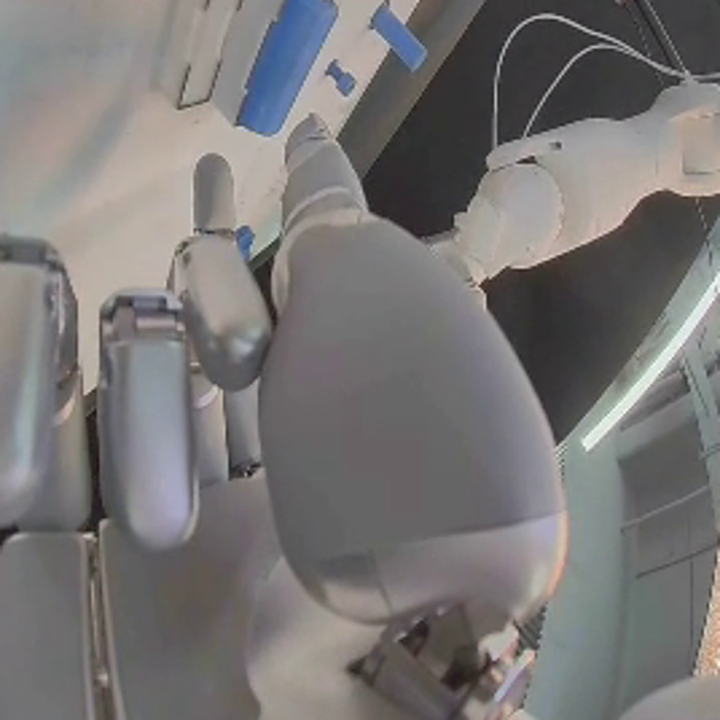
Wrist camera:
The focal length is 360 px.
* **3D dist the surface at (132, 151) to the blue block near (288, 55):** 7.9 cm.
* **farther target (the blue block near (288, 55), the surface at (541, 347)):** The surface at (541, 347).
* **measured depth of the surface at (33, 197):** 9.4 cm.
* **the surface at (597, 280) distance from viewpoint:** 85.1 cm.
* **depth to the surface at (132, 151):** 12.7 cm.
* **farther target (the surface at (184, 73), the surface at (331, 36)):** The surface at (331, 36).
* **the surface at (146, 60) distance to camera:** 9.7 cm.
